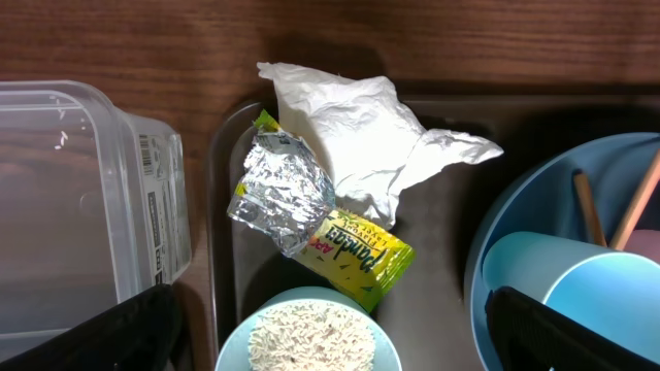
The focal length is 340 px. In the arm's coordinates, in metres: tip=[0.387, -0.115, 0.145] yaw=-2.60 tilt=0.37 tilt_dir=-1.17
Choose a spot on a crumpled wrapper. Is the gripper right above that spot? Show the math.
Crumpled wrapper: at (299, 201)
Going straight down, the gripper lands at: (320, 217)
Offset right in the image ≈ -0.014 m
Offset up in the image ≈ 0.011 m
Image right, in the arm's axes = (cos(yaw), sin(yaw)) = (cos(-2.60), sin(-2.60)) = (-0.857, -0.516)
Image up, in the arm's axes = (-sin(yaw), cos(yaw)) = (0.516, -0.857)
Move = offset right * image right + offset up * image up = -0.014 * (-0.857, -0.516) + 0.011 * (0.516, -0.857) = (0.018, -0.002) m
Target = tip + move = (0.387, -0.115) + (0.018, -0.002) = (0.405, -0.117) m
Length of the move = sqrt(0.018^2 + (-0.002)^2) = 0.018 m
Lined up (within 0.02 m)? 0.018 < 0.02, so yes
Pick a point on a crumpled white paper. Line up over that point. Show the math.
Crumpled white paper: at (360, 134)
Going straight down, the gripper lands at: (320, 217)
Offset right in the image ≈ 0.025 m
Offset up in the image ≈ 0.056 m
Image right, in the arm's axes = (cos(yaw), sin(yaw)) = (cos(-2.60), sin(-2.60)) = (-0.857, -0.516)
Image up, in the arm's axes = (-sin(yaw), cos(yaw)) = (0.516, -0.857)
Move = offset right * image right + offset up * image up = 0.025 * (-0.857, -0.516) + 0.056 * (0.516, -0.857) = (0.007, -0.061) m
Target = tip + move = (0.387, -0.115) + (0.007, -0.061) = (0.394, -0.176) m
Length of the move = sqrt(0.007^2 + (-0.061)^2) = 0.061 m
Lined up to begin with (within 0.02 m)? 0.061 >= 0.02, so no
